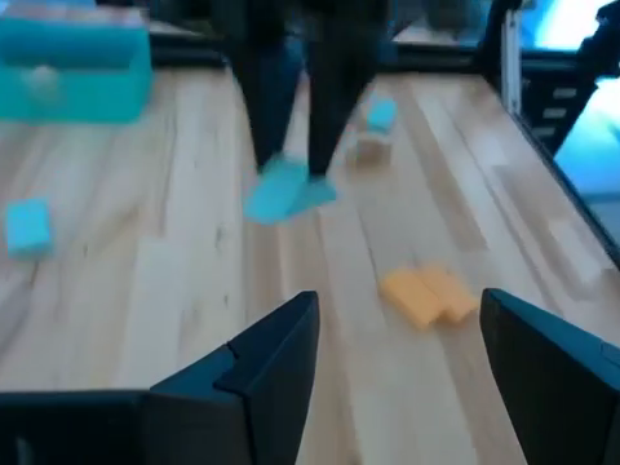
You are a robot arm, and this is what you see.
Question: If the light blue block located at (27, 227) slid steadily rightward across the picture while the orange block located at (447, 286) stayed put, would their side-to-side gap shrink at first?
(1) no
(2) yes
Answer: (2) yes

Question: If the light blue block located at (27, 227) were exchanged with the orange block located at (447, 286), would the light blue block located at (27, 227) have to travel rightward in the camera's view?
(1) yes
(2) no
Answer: (1) yes

